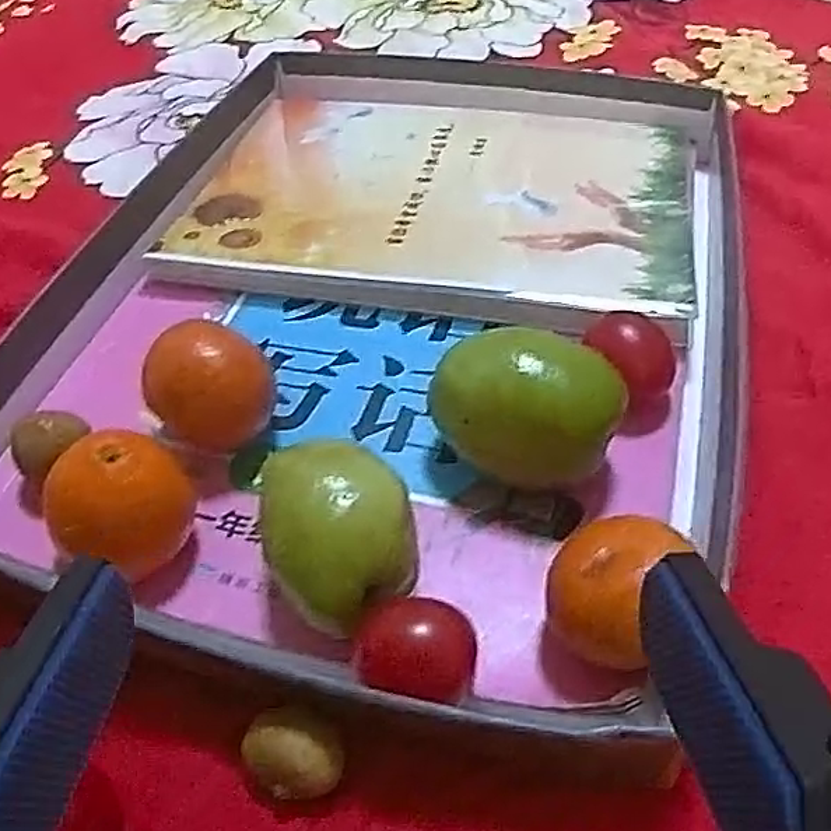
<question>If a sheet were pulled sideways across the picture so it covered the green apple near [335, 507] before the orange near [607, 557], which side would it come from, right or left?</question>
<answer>left</answer>
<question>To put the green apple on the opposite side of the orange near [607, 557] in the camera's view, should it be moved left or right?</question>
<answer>right</answer>
